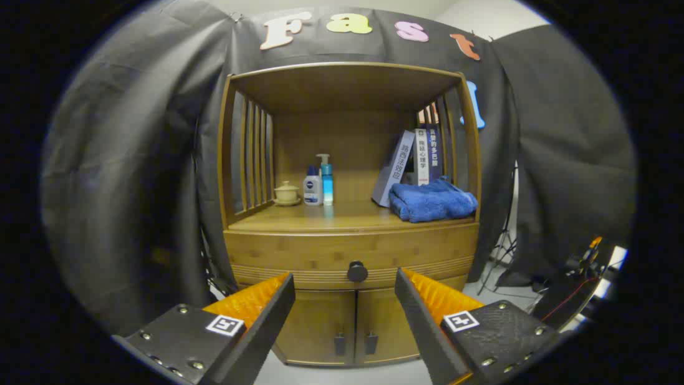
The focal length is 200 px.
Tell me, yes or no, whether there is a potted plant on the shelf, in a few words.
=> No, there's no potted plant.
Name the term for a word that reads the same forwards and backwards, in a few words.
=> A palindrome
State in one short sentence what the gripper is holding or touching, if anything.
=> The gripper isn't holding or touching anything.
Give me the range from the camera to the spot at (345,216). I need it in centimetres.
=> 46.8
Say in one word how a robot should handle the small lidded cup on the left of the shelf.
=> Gently
